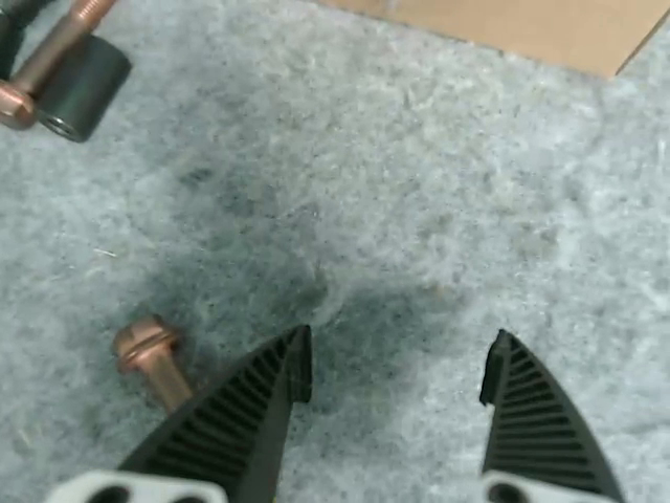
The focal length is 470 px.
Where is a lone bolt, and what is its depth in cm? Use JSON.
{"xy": [158, 362], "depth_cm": 13.6}
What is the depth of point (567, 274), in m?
0.156
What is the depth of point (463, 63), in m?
0.180
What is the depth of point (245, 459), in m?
0.084
